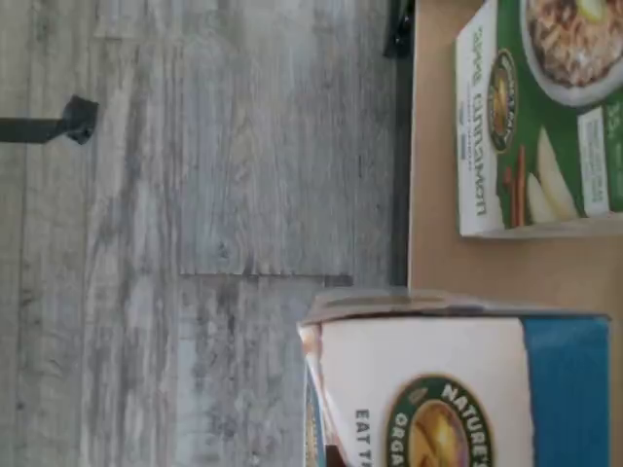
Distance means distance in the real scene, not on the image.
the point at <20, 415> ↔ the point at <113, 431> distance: 0.069 m
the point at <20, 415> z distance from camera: 0.438 m
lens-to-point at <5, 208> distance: 0.445 m
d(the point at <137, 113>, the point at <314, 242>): 0.168 m
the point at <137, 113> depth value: 0.451 m
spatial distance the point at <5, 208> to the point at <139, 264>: 0.109 m
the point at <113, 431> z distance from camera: 0.439 m
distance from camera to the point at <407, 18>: 0.395 m
